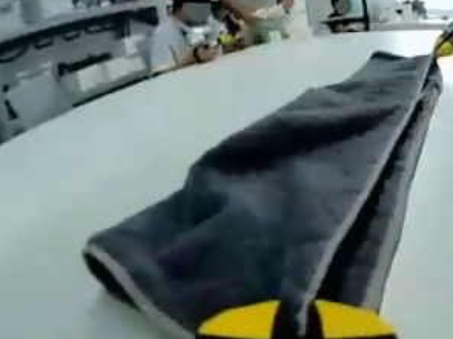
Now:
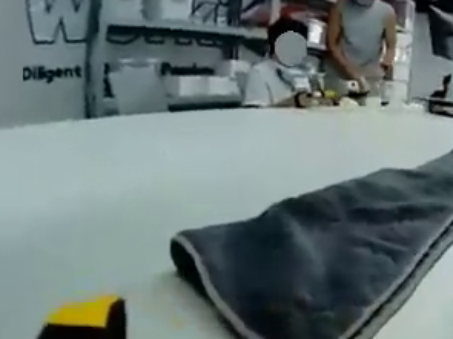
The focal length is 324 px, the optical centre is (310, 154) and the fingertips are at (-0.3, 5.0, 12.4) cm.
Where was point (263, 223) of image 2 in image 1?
[186, 192]
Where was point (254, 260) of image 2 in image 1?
[184, 240]
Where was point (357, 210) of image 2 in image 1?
[293, 137]
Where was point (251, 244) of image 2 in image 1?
[177, 224]
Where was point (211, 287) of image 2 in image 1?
[136, 292]
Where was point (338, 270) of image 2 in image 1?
[285, 212]
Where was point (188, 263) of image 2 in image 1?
[105, 274]
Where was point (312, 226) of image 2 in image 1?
[244, 172]
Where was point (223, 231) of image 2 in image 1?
[141, 221]
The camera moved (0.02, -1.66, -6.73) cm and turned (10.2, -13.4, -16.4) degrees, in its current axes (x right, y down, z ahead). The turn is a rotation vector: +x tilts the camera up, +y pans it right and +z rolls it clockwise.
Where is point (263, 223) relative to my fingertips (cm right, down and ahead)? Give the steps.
In image 1: (186, 192)
Lens distortion: too large to triangulate
Depth by eye ≈ 26.9 cm
Right of the camera = (x − centre x) × depth / focal length = (263 − 310) × 26.9 / 324 = -3.9 cm
Down from the camera = (y − centre y) × depth / focal length = (223 − 154) × 26.9 / 324 = 5.7 cm
From the fingertips = (right, down, depth) − fingertips = (-3.9, 5.7, 26.9) − (-0.3, 5.0, 12.4) = (-3.6, 0.7, 14.5) cm
Between the fingers? no
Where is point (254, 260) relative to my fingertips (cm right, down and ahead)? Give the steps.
In image 1: (184, 240)
Lens distortion: too large to triangulate
Depth by eye ≈ 22.1 cm
Right of the camera ≈ -4.0 cm
Down from the camera ≈ 7.6 cm
From the fingertips = (right, down, depth) − fingertips = (-4.0, 7.6, 22.1) − (-0.3, 5.0, 12.4) = (-3.7, 2.6, 9.7) cm
Between the fingers? no
